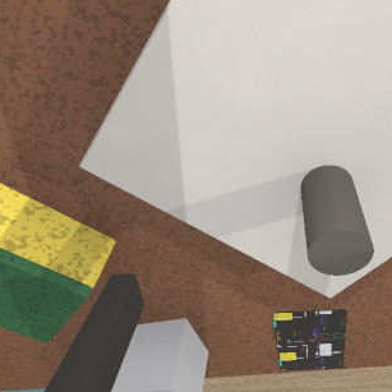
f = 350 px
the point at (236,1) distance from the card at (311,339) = 24.6 cm
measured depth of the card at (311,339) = 26.3 cm
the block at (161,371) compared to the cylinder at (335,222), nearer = the cylinder
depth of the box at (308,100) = 11.5 cm
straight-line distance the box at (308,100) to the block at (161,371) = 20.4 cm
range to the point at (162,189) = 15.1 cm
